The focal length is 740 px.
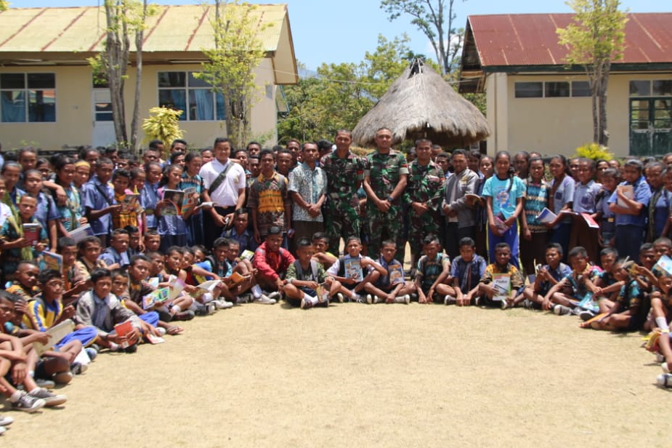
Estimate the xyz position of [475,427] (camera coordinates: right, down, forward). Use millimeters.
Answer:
(851, 1235, 4507)

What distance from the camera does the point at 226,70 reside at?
17.7 m

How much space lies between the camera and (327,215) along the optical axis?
9.13m

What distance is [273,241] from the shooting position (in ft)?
28.3

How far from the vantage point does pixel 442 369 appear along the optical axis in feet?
18.8

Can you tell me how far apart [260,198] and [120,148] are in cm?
888

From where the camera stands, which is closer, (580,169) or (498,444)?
(498,444)

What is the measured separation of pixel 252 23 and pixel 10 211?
1378 centimetres

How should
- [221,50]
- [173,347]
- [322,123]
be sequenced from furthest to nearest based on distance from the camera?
[322,123], [221,50], [173,347]

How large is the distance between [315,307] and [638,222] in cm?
363

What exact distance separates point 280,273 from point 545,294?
10.1 ft

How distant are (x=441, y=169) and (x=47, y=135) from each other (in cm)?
1378

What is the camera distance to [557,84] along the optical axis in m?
20.0

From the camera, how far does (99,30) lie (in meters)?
19.1

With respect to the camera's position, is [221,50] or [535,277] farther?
[221,50]

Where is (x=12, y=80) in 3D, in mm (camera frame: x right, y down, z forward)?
(-8518, -3790, 19607)

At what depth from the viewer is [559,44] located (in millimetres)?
19925

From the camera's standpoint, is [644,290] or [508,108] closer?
[644,290]

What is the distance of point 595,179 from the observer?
883 cm

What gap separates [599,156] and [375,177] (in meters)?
6.69

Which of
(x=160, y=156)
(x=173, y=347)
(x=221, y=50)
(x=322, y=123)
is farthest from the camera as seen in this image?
(x=322, y=123)

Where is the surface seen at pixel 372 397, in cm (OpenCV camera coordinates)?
(25, 119, 512)

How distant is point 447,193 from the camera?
8922 millimetres
